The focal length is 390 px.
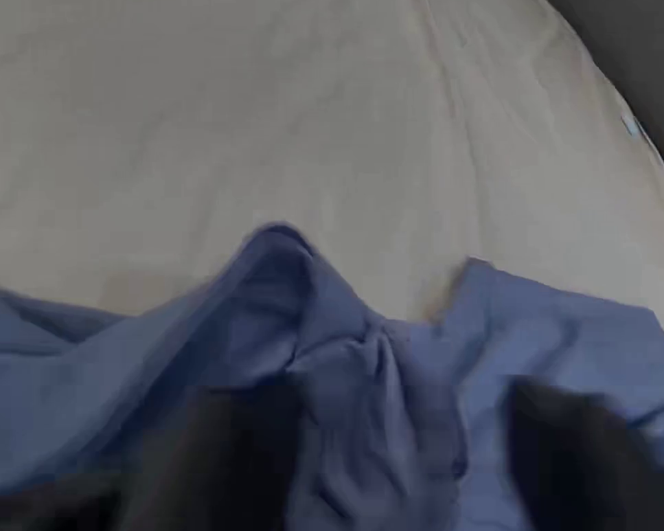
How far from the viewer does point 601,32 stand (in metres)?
0.628

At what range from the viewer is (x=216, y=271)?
0.544 ft

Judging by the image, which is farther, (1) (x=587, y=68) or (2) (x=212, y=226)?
(1) (x=587, y=68)

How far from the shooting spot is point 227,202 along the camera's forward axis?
18.0cm

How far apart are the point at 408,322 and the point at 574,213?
23.1cm

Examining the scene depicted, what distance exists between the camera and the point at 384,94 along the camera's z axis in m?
0.257

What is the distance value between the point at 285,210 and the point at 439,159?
0.124 m

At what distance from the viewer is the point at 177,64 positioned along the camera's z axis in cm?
19.5

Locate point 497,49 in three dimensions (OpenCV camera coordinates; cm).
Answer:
(19.4, -26.0, 39.0)

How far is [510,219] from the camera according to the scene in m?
0.262

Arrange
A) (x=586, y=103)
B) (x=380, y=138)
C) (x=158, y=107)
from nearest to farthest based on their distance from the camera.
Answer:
(x=158, y=107)
(x=380, y=138)
(x=586, y=103)

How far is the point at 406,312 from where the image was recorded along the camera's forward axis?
0.196 metres

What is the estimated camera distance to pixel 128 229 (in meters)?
0.155

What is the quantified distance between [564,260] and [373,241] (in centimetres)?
17.6

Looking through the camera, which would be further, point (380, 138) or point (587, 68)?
point (587, 68)

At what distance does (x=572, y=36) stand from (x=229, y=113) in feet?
2.770

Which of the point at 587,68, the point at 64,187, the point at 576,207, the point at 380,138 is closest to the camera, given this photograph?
the point at 64,187

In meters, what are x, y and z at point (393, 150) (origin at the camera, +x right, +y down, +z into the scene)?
(0.038, -0.073, 0.238)

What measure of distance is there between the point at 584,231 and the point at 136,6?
15.85 inches

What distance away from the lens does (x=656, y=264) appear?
0.362 m

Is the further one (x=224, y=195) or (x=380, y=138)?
(x=380, y=138)

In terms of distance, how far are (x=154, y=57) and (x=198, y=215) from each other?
0.340ft

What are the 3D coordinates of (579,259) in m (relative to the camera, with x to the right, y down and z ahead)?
(0.208, 0.000, 0.285)
